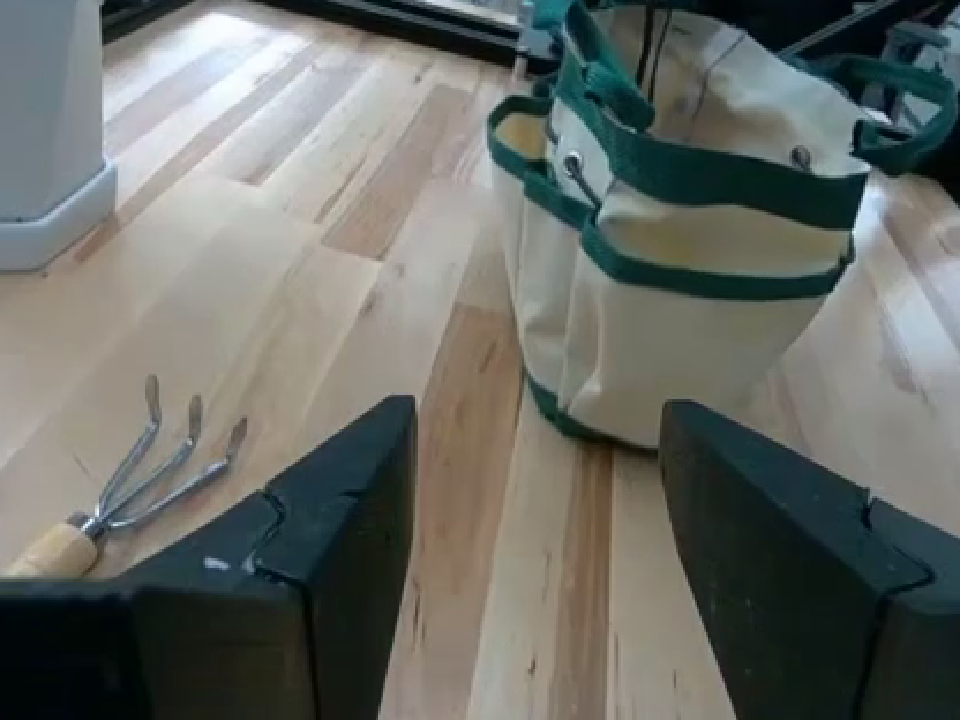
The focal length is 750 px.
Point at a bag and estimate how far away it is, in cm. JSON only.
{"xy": [681, 190], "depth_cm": 24.6}
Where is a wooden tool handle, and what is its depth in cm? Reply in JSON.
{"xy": [61, 555], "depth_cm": 22.9}
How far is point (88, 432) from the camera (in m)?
0.277
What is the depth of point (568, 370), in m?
0.305
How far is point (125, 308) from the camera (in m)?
0.331
